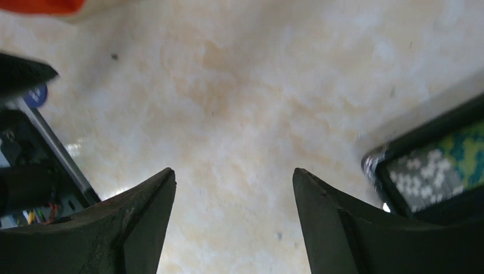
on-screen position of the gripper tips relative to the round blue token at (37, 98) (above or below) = below
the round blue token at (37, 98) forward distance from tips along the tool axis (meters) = 0.190
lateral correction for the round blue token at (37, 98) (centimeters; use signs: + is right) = -28.9
